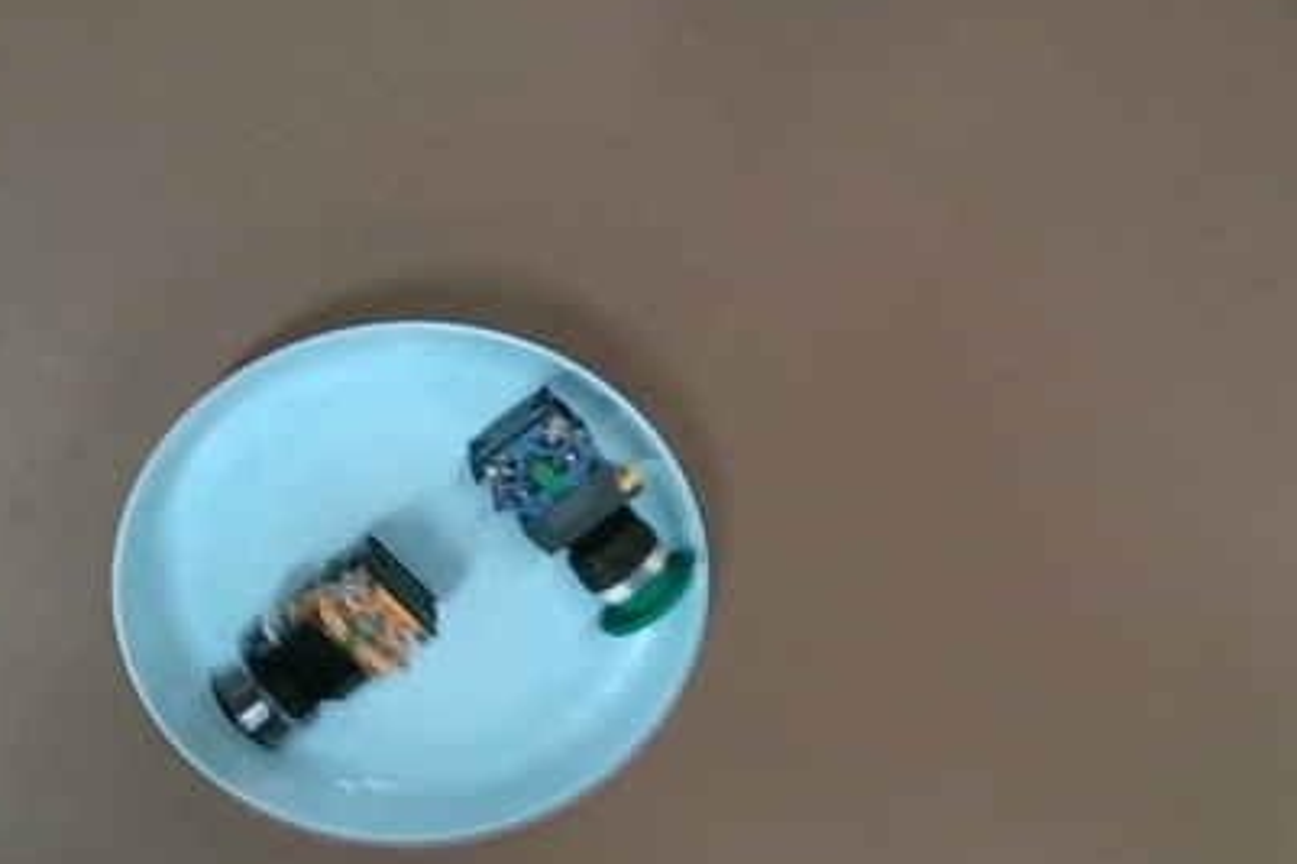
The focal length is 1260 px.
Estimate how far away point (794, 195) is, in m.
0.40
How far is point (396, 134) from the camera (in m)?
0.37
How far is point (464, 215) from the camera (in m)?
0.38
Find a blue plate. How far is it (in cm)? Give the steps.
Pixel: (328, 444)
Edges: (114, 584), (706, 584)
Size in pixels = 706 - 114 = 592 px
Physical size ~ 18.4 cm
Distance = focal length * physical size / size in pixels = 1260 * 18.4 / 592 = 39.2 cm
